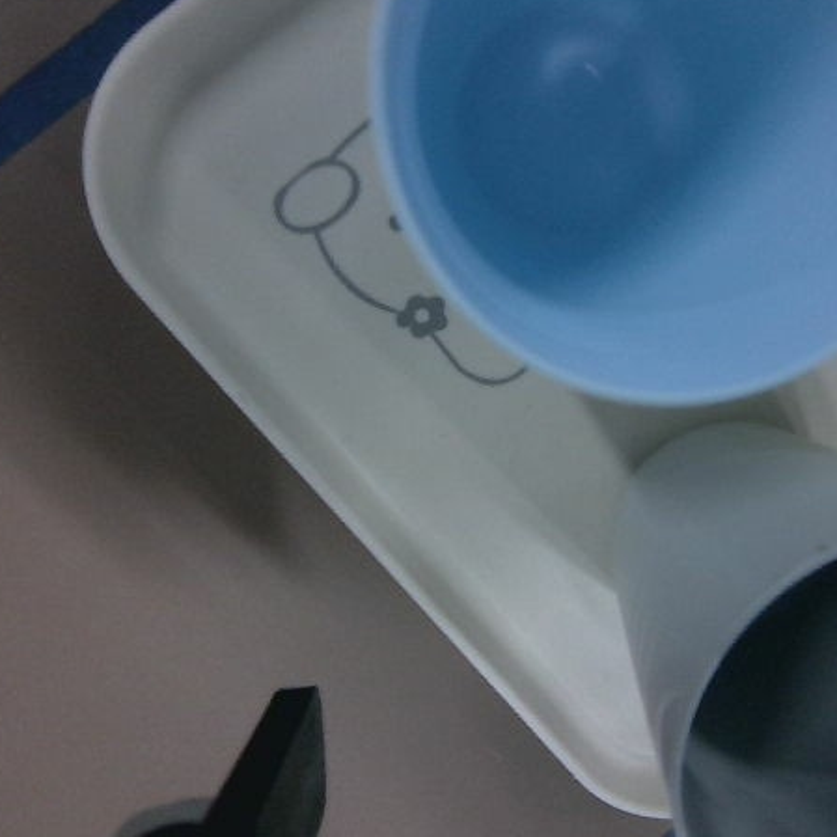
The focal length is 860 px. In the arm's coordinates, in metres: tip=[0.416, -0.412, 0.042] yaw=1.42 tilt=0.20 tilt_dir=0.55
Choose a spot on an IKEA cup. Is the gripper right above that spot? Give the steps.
IKEA cup: at (610, 183)
Where the gripper would land: (544, 597)
Error right in the picture ≈ 0.012 m
Error up in the picture ≈ 0.093 m
Picture right, in the arm's axes = (cos(yaw), sin(yaw)) = (cos(1.42), sin(1.42)) = (0.150, 0.989)
Picture up, in the arm's axes = (-sin(yaw), cos(yaw)) = (-0.989, 0.150)
Move = error right × picture right + error up × picture up = 0.012 × (0.150, 0.989) + 0.093 × (-0.989, 0.150) = (-0.090, 0.026) m
Goal = tip + move = (0.416, -0.412) + (-0.090, 0.026) = (0.326, -0.386) m
Length of the move = √((-0.090)² + 0.026²) = 0.094 m
Lined up (within 0.02 m)? 0.094 ≥ 0.02, so no
